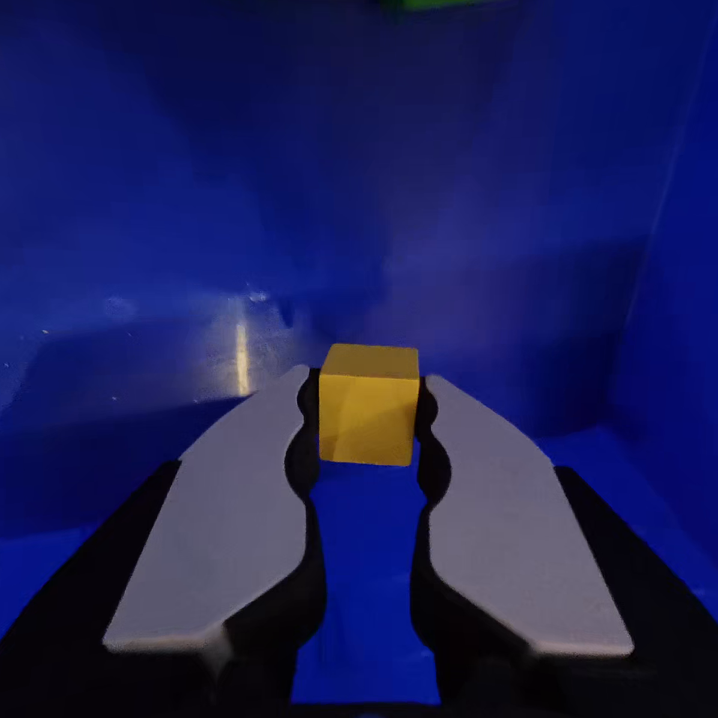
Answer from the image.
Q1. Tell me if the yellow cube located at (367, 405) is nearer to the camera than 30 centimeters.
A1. yes

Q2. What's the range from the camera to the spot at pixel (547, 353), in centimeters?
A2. It's about 19 centimeters away.

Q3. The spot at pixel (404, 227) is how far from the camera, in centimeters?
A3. 15 centimeters.

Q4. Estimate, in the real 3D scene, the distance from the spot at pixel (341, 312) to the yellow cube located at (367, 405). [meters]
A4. Looks like 0.05 meters.

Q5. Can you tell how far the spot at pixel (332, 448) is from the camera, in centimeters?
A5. It's roughly 12 centimeters from the lens.

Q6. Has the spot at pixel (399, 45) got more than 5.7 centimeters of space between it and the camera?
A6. yes

